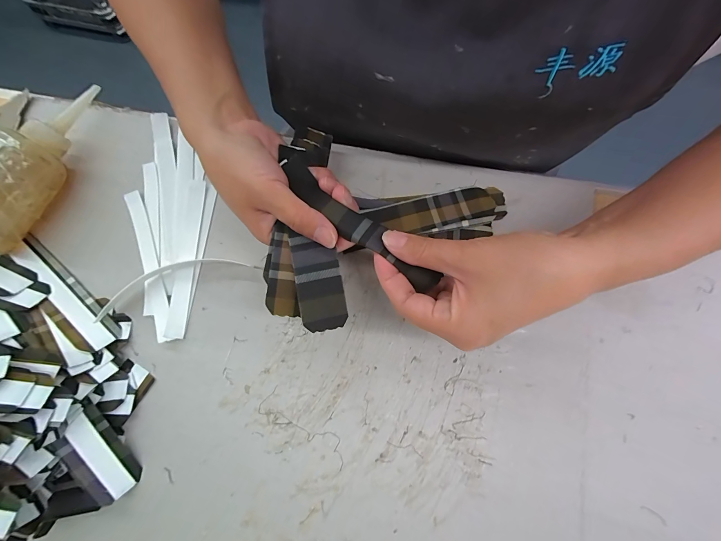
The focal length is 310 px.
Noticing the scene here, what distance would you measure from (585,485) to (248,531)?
0.879 ft

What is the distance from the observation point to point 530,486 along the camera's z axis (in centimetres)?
25.0

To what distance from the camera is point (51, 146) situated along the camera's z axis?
26.8 cm

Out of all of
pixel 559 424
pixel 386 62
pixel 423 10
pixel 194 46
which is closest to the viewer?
pixel 423 10

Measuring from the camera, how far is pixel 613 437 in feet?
0.848

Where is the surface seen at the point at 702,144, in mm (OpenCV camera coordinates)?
(239, -89, 220)

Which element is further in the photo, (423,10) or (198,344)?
(198,344)

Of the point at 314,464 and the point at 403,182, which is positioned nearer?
the point at 314,464

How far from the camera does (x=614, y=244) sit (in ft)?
0.526

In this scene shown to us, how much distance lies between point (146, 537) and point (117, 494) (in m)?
0.042

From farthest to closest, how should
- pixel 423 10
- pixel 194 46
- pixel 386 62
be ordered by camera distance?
pixel 194 46 > pixel 386 62 > pixel 423 10

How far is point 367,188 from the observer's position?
0.297 m

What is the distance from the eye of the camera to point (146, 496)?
0.814ft

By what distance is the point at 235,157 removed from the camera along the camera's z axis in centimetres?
20.3

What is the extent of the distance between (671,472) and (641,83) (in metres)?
0.292

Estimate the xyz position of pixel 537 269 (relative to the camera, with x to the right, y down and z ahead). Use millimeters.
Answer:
(91, -1, 162)

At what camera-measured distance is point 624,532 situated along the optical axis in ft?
0.800

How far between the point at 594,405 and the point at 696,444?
0.280 feet

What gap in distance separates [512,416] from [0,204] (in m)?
0.444

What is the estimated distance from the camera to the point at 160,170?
29.4 cm

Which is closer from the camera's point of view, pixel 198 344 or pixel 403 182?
pixel 198 344

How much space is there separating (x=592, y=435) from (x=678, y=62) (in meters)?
0.263

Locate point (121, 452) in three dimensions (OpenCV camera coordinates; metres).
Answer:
(-0.188, 0.143, 0.247)
